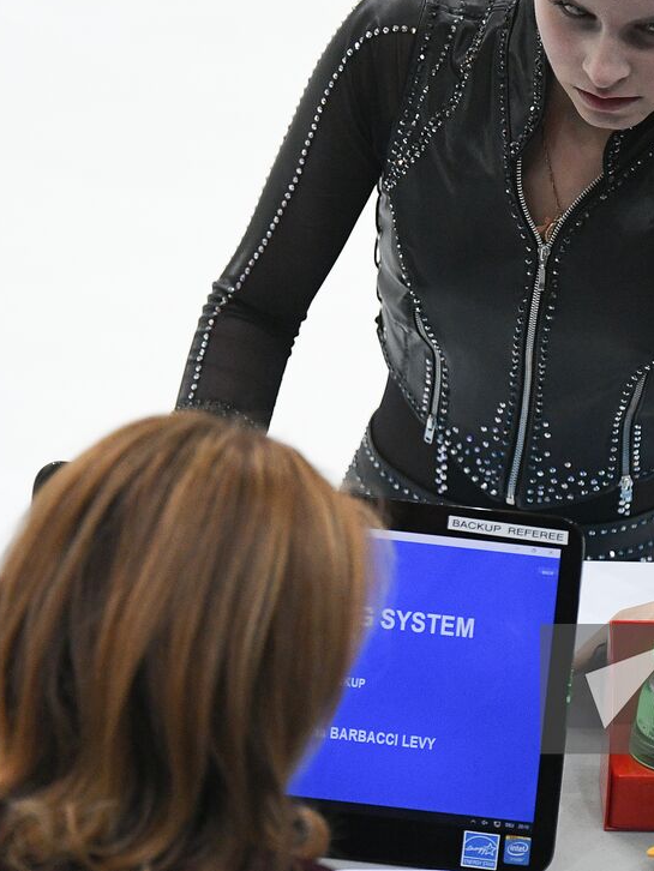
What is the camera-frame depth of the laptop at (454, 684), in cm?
536.0
